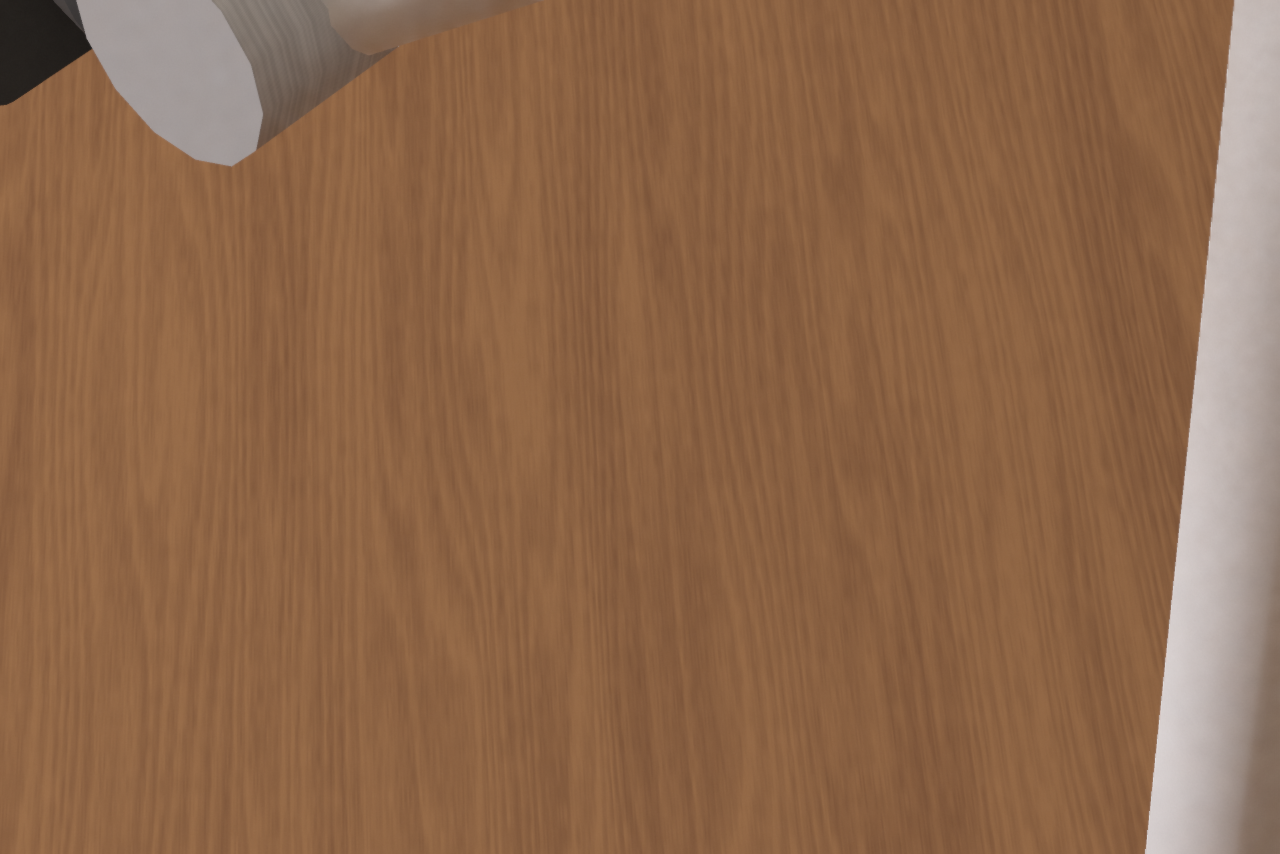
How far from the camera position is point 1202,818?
0.971m

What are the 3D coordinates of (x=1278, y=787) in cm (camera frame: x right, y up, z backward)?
(14.9, -8.4, -95.9)

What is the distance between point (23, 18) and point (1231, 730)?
327mm

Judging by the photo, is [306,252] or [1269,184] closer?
[1269,184]

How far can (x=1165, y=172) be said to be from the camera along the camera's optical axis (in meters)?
1.438

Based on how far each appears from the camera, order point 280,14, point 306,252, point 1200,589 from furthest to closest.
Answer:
point 306,252
point 1200,589
point 280,14

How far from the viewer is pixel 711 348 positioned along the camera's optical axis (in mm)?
1376

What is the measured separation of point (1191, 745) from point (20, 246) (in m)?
0.576

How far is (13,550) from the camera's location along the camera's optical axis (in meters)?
1.311

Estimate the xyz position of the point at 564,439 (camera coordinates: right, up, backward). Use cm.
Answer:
(-2.5, -0.4, -134.7)

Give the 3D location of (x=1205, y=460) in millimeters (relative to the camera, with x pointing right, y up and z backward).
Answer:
(123, -7, -896)

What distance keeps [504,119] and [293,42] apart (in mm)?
635

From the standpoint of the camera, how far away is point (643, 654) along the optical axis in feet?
4.222

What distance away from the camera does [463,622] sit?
1.294 metres

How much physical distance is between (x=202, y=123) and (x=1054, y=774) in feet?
1.652

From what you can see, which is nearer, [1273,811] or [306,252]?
[1273,811]

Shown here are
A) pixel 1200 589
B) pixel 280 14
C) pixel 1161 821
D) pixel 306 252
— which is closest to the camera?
pixel 280 14

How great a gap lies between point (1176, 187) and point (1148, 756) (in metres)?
0.253

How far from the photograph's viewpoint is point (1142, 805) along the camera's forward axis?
4.103 ft

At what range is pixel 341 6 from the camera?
81.9 cm

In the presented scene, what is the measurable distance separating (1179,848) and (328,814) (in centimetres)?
34.1

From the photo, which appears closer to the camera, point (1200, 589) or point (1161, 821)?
point (1200, 589)

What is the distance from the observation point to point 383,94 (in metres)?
1.457
